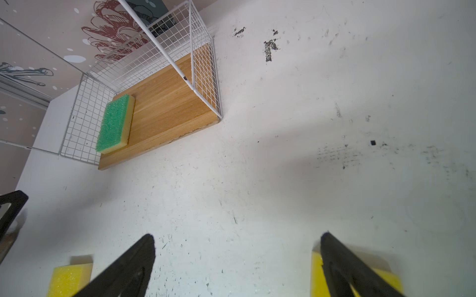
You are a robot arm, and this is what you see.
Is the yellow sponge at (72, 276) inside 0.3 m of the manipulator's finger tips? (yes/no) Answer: no
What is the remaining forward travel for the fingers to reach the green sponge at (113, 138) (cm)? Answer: 24 cm
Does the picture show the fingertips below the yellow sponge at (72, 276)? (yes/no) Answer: no
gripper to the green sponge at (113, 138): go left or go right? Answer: left
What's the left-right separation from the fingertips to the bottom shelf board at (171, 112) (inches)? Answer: 5 in to the left
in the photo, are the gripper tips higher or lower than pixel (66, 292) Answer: higher
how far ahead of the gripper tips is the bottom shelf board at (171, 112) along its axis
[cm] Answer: 25 cm
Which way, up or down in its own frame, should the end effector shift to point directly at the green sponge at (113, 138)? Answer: down
